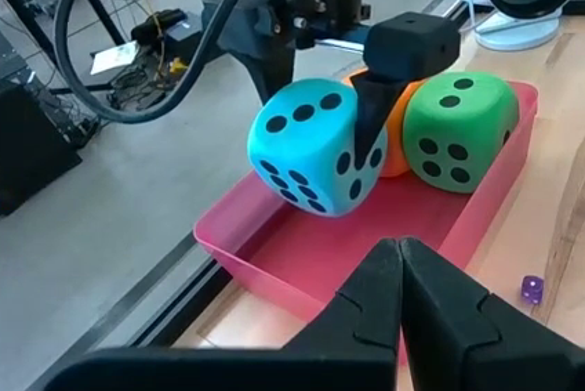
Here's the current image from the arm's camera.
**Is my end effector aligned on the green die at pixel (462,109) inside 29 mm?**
no

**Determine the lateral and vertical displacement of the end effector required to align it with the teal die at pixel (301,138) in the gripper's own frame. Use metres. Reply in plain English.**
The sideways and vertical offset from the gripper's axis to the teal die at pixel (301,138) is 0.050 m left and 0.026 m down.

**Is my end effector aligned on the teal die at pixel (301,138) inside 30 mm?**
no

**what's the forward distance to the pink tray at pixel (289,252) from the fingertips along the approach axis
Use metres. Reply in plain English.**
Projected onto the approach axis, the distance from the fingertips to the pink tray at pixel (289,252) comes to 0.247 m.

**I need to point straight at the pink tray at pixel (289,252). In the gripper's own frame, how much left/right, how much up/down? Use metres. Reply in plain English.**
The in-plane displacement from the gripper axis to the pink tray at pixel (289,252) amounts to 0.071 m left and 0.140 m down.

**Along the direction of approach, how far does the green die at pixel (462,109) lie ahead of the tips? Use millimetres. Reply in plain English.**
Along where the gripper points, the separation between its tips and the green die at pixel (462,109) is 250 mm.

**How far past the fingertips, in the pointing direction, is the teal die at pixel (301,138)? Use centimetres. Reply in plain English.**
Along the gripper's pointing direction, the teal die at pixel (301,138) lies ahead of the fingertips by 20.0 cm.

